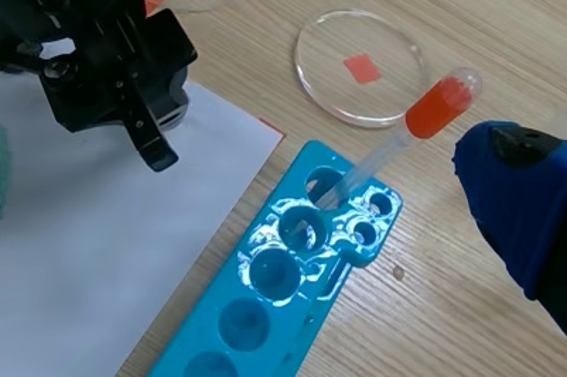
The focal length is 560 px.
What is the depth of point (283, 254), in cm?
27.4
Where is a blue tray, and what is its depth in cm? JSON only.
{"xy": [279, 277], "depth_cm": 27.1}
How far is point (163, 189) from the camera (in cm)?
29.3
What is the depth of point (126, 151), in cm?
29.9
